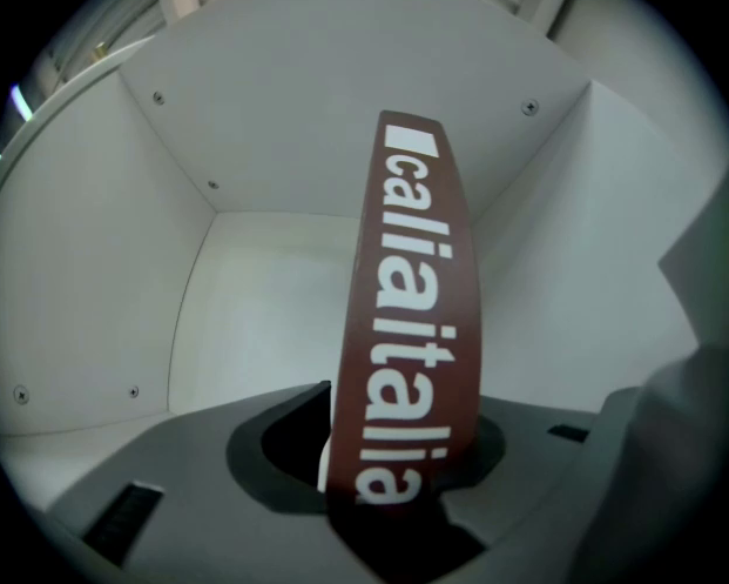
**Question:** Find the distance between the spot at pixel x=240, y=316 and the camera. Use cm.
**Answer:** Approx. 18.6 centimetres.

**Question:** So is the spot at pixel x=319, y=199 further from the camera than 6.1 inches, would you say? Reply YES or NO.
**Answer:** YES.

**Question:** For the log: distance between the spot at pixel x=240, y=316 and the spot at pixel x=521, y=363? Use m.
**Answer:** Approx. 0.297 metres.

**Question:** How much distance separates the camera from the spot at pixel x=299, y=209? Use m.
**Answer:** Approx. 0.215 metres.

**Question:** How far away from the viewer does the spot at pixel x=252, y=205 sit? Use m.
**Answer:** Approx. 0.205 metres.

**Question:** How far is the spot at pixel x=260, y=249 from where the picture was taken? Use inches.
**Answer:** Approx. 8.1 inches.

